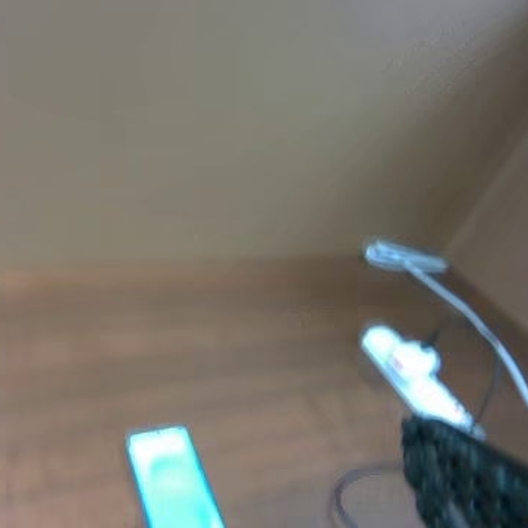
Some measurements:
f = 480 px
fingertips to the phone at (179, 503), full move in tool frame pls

Left 1.5 cm, down 33.8 cm, forward 24.1 cm

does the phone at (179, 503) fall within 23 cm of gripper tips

No

